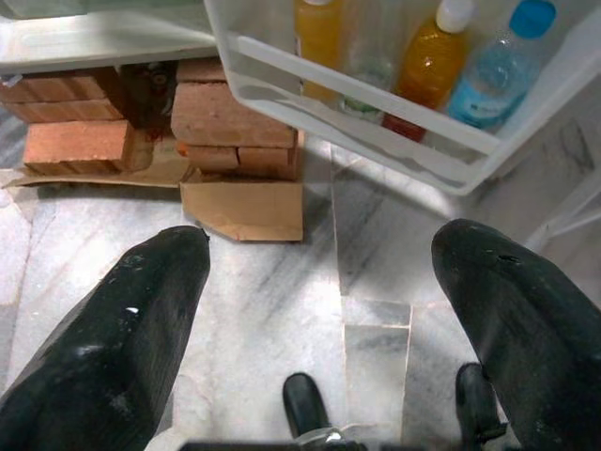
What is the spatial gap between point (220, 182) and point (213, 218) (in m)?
0.070

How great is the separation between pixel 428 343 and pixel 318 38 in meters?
0.545

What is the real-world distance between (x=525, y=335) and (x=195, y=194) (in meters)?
0.712

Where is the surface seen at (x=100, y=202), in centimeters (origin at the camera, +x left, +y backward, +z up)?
(42.5, -80.3, 4.7)

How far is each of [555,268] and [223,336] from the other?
0.693 meters

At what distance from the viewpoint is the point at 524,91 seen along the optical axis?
0.342 meters

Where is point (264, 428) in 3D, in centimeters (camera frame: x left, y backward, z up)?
(6.5, -65.6, -35.2)

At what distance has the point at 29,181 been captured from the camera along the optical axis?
2.579 ft

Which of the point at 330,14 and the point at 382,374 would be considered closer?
the point at 330,14

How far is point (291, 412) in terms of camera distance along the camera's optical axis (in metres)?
0.647

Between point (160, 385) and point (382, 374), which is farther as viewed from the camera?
point (382, 374)

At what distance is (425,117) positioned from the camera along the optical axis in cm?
38.8

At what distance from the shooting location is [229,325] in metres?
0.711

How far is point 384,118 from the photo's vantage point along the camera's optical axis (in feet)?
1.467

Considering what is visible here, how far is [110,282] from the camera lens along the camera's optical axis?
0.223 ft

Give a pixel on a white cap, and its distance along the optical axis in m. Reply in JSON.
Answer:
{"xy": [454, 15], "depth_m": 0.335}

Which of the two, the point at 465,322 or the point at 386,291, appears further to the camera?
the point at 386,291

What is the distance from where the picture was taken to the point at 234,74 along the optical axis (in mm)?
474
